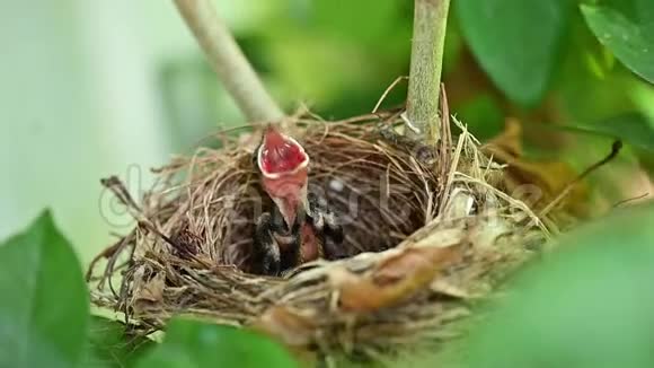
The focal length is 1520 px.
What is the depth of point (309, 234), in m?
0.43
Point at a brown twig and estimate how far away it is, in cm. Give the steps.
Location: (583, 176)
Endpoints: (540, 215), (621, 143)
Span in the image = sqrt((621 - 540)^2 + (215 - 143)^2) = 108 px
Physical span: about 2.7 cm
Distance = focal length * physical span / span in the image = 1520 * 2.7 / 108 = 38.0 cm
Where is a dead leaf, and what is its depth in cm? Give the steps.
Location: (392, 278)
Endpoints: (339, 299), (460, 252)
Span in the image = sqrt((460 - 339)^2 + (299 - 252)^2) = 130 px
Physical span: about 2.7 cm
Distance = focal length * physical span / span in the image = 1520 * 2.7 / 130 = 31.6 cm
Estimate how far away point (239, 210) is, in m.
0.43
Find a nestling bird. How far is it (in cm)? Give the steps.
Location: (291, 209)
Endpoints: (273, 126), (301, 263)
Span in the image = sqrt((301 - 273)^2 + (263 - 126)^2) = 140 px
Physical span: about 3.9 cm
Distance = focal length * physical span / span in the image = 1520 * 3.9 / 140 = 42.3 cm
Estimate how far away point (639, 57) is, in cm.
33.8
